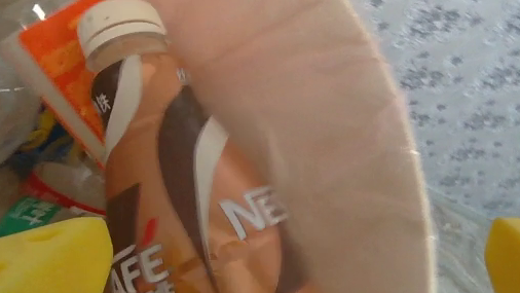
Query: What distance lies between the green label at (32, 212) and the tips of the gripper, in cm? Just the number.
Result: 15.5
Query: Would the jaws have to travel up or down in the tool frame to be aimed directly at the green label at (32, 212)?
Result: down
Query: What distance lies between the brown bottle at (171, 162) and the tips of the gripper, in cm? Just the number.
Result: 7.1
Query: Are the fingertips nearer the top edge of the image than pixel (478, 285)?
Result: yes
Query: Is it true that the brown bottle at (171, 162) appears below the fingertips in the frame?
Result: no
